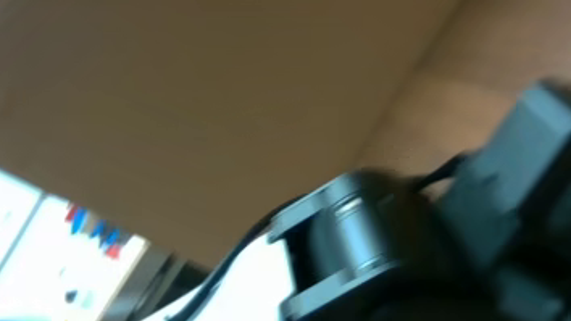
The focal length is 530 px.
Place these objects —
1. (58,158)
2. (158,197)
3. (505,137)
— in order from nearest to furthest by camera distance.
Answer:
(505,137)
(58,158)
(158,197)

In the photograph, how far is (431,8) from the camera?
35.78 inches

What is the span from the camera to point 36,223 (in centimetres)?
219.2

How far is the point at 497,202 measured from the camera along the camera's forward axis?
218mm

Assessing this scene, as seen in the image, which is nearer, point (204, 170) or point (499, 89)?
point (499, 89)

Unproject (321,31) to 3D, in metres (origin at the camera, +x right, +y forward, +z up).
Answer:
(0.060, 0.862, 0.211)

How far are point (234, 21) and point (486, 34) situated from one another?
0.397 meters

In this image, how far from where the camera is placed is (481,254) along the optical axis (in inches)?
8.60

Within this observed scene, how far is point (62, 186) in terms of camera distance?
0.836 meters

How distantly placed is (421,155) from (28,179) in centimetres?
61.1

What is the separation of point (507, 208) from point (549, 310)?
0.051 metres

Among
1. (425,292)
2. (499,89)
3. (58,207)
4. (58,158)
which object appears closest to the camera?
(425,292)

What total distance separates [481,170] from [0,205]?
7.541 feet

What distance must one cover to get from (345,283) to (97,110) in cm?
69.3

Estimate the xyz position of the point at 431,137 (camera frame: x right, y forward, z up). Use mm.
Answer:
(229, 812, 35)

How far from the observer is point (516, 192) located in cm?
20.9

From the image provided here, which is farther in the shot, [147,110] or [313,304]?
[147,110]

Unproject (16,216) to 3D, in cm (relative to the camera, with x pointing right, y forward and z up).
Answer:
(-111.0, 219.3, -23.5)

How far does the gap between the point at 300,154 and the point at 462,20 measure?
35.8cm

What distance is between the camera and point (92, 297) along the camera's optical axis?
2016 mm

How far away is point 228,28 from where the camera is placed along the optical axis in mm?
818

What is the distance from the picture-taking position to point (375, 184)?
0.769 ft

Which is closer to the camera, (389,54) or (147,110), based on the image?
(147,110)
